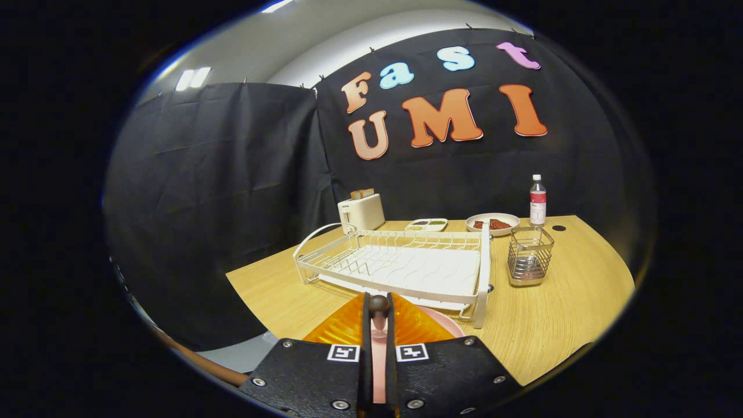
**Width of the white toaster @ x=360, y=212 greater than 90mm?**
Yes.

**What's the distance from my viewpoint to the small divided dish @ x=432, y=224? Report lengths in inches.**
Around 26.8in.

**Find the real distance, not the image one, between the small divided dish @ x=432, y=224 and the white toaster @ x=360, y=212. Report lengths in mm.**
About 271mm, straight-line.

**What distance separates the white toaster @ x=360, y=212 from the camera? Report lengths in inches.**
Roughly 27.8in from the viewpoint.

